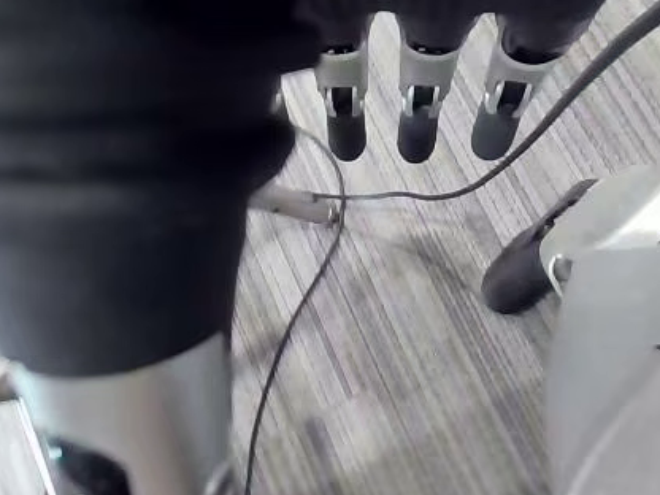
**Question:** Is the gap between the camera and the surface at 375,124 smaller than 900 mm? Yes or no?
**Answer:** Yes

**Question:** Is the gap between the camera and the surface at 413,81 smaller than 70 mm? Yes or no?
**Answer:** No

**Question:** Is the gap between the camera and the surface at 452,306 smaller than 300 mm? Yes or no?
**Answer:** No

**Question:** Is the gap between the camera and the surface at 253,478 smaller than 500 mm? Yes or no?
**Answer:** No

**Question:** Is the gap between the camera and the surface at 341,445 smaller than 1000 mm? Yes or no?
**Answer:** Yes

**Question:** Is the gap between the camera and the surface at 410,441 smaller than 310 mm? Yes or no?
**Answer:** No

